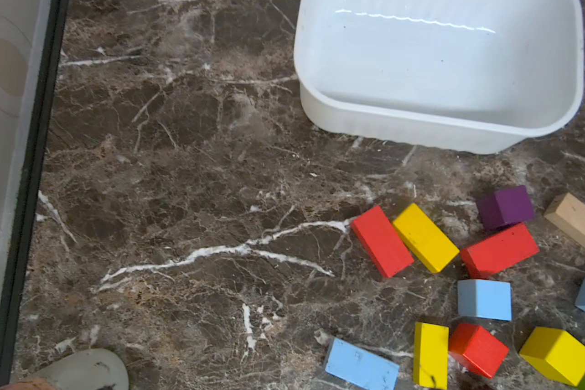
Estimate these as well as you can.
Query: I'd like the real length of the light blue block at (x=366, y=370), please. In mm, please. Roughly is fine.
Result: 62 millimeters
